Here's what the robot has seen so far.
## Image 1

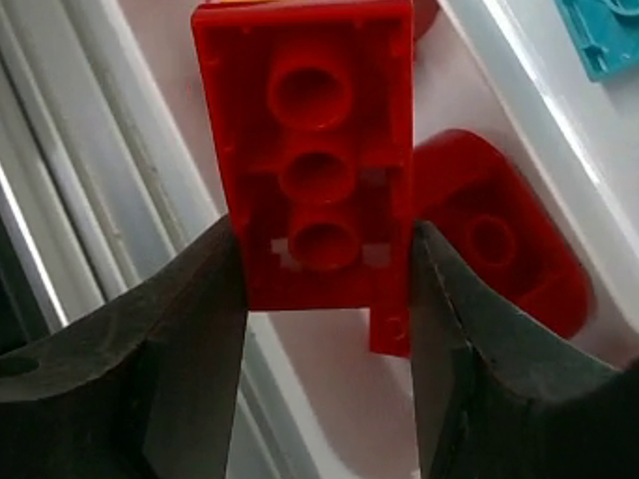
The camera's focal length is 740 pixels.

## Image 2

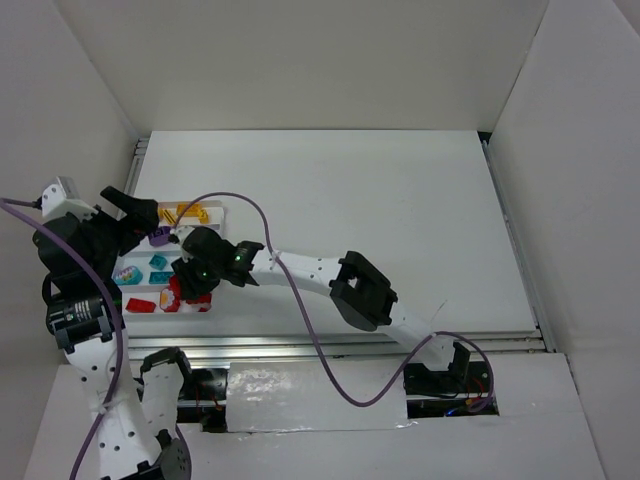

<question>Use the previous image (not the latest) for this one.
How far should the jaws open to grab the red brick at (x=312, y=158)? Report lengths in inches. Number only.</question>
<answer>1.3</answer>
